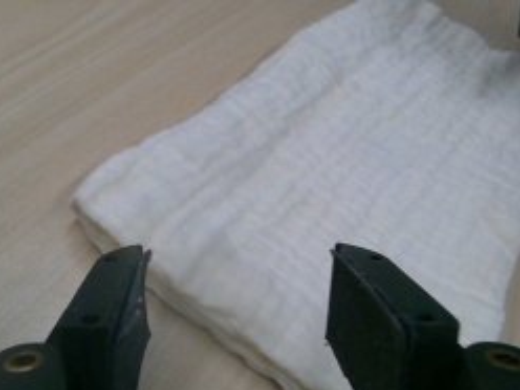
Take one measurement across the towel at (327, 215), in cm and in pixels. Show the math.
True size ~ 15.0 cm
Opposite edges: (133, 147), (507, 278)
Size in the image = sqrt((507 - 133)**2 + (278 - 147)**2) = 396 px
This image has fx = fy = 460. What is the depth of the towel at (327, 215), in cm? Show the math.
Depth = focal length * true size / size in the image = 460 * 15.0 / 396 = 17.4 cm
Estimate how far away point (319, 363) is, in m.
0.135
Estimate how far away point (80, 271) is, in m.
0.140
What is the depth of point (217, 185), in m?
0.156
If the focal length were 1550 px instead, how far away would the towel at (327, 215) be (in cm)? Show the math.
Depth = focal length * true size / size in the image = 1550 * 15.0 / 396 = 58.7 cm
